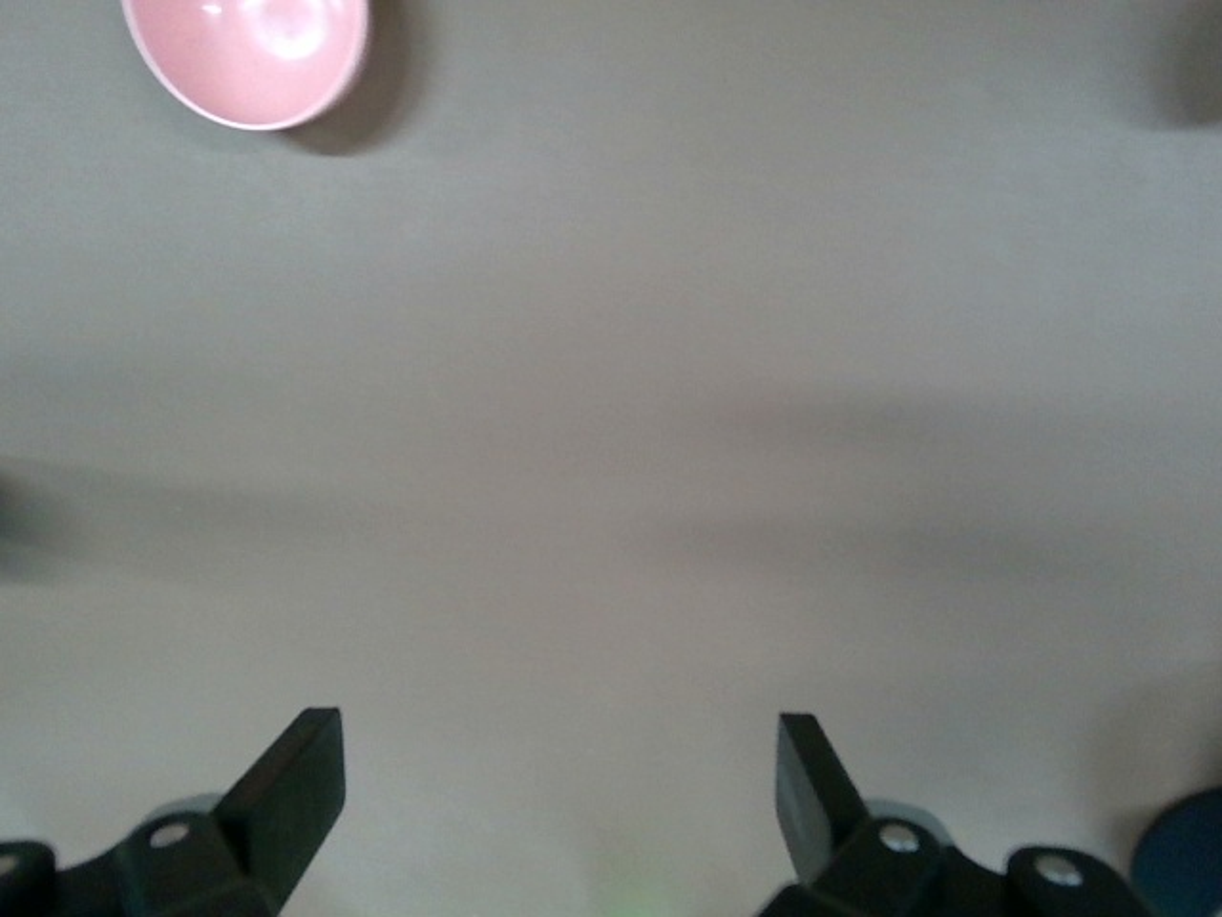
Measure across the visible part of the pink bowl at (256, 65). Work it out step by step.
True size ≈ 12.2 cm
Opposite edges: (149, 64), (359, 64)
Apparent size = 359 − 149 = 210 px
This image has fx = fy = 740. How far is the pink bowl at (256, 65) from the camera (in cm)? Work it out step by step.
Distance from the camera = focal length × true size ÷ apparent size = 740 × 12.2 ÷ 210 = 43.0 cm
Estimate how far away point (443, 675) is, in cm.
59.0
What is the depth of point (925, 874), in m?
0.097
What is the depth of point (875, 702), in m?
0.585
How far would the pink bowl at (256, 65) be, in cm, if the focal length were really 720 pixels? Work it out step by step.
Distance from the camera = focal length × true size ÷ apparent size = 720 × 12.2 ÷ 210 = 41.8 cm
